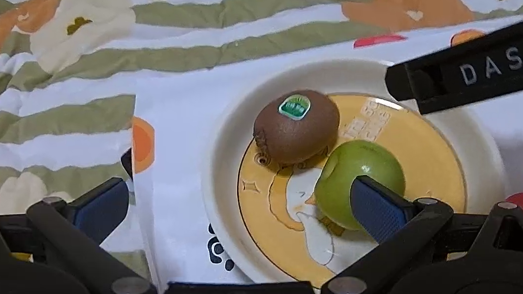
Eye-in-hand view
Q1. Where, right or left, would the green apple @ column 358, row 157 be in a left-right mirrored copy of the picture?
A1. Left

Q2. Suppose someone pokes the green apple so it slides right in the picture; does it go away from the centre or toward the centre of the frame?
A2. Away from the centre

